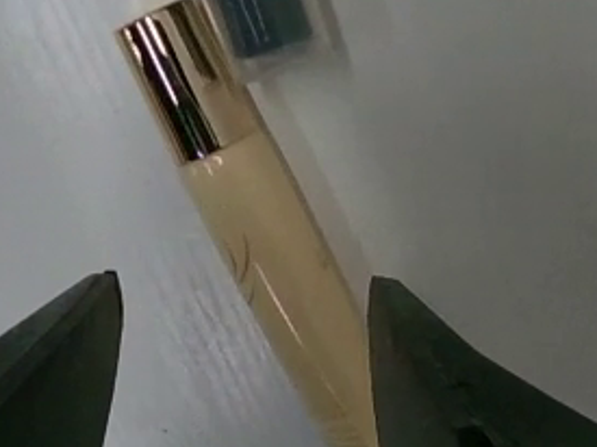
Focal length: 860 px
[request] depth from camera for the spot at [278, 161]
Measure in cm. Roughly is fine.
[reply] 17 centimeters.
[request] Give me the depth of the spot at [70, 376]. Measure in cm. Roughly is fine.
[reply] I'd say 12 centimeters.
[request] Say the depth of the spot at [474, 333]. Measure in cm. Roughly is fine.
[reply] I'd say 18 centimeters.
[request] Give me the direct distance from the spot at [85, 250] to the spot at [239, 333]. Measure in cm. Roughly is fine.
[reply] Best guess: 4 centimeters.
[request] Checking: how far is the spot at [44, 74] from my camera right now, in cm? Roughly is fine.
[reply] I'd say 18 centimeters.
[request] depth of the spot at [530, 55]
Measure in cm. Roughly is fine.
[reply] Around 16 centimeters.
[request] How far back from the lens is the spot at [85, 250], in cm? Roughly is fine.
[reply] The depth is 19 centimeters.
